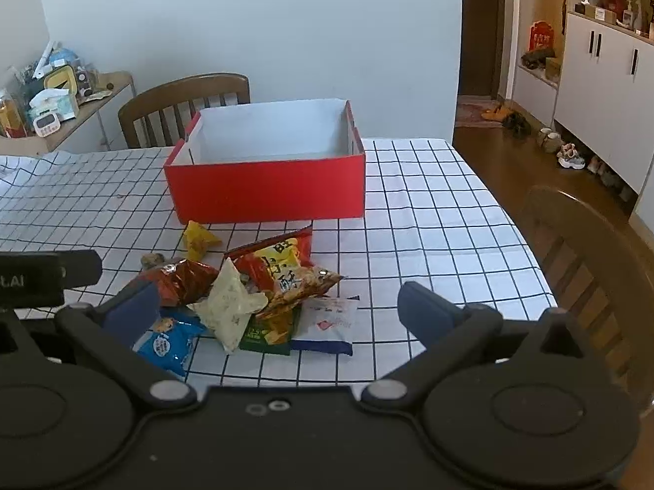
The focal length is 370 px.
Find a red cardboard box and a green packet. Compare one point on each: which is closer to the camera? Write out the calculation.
Red cardboard box: pixel (286, 170), depth ≈ 49.0 cm
Green packet: pixel (264, 336), depth ≈ 37.3 cm
Comparison: 37.3 < 49.0
Closer: green packet
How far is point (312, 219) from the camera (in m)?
0.547
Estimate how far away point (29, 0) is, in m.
1.052
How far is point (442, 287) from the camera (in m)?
0.412
